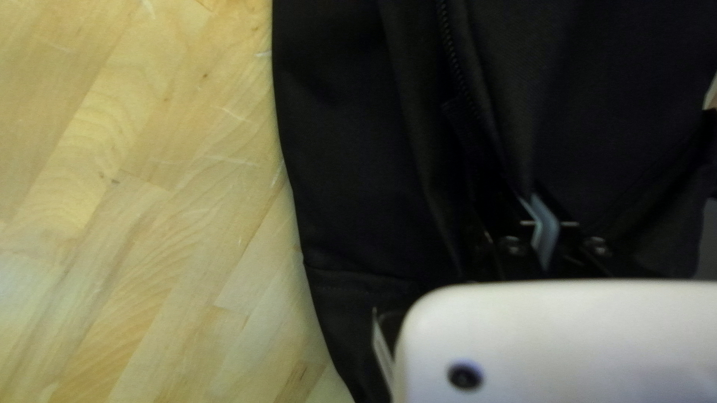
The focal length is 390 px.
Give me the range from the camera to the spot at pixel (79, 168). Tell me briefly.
Its depth is about 7.8 inches.
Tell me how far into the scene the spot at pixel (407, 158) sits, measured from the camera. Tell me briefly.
It's about 7.9 inches away.
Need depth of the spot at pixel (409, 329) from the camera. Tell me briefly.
The spot at pixel (409, 329) sits about 3.3 inches away.
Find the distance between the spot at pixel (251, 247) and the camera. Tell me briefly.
About 10.1 inches from the camera.
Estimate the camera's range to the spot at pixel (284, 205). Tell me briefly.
I'd say 10.2 inches.
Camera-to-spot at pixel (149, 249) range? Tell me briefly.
The camera is 8.9 inches from the spot at pixel (149, 249).
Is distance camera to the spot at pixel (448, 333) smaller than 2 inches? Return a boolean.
False
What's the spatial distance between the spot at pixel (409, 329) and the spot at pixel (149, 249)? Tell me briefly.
They're about 7.5 inches apart.
